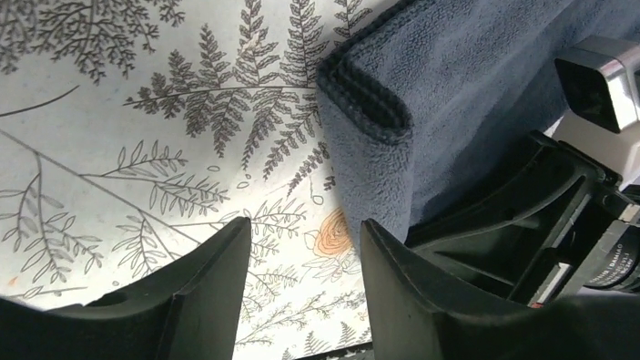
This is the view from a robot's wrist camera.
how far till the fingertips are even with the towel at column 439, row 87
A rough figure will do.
7 cm
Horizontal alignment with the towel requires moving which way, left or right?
right
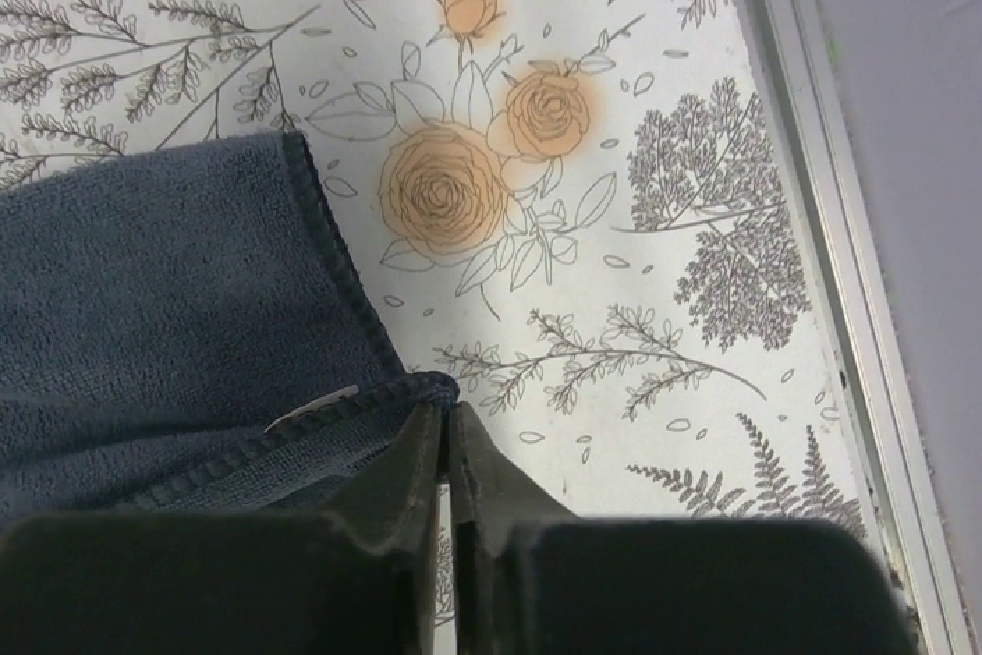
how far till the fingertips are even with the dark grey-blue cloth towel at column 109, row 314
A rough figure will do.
3 cm
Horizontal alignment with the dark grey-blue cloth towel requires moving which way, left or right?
left
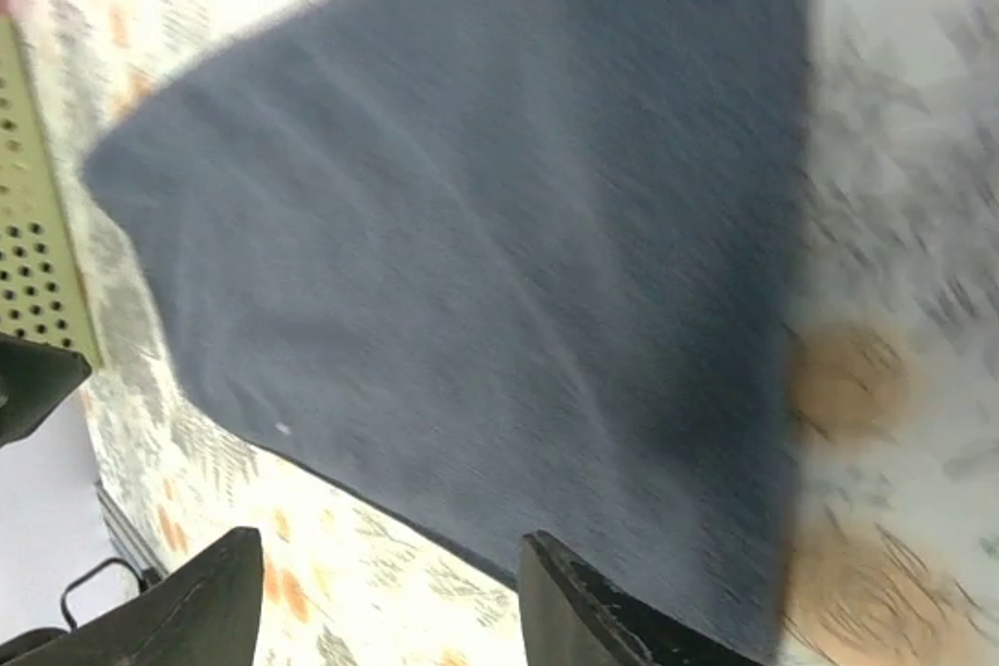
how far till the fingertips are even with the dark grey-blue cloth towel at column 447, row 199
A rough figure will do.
9 cm
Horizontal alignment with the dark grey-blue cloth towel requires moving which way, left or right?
right
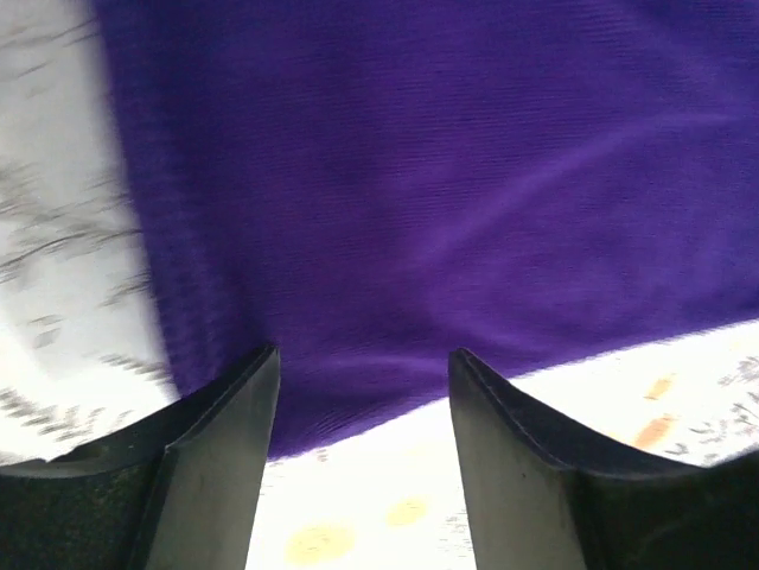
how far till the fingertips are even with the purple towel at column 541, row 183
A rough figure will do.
5 cm
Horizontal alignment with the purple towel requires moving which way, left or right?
right
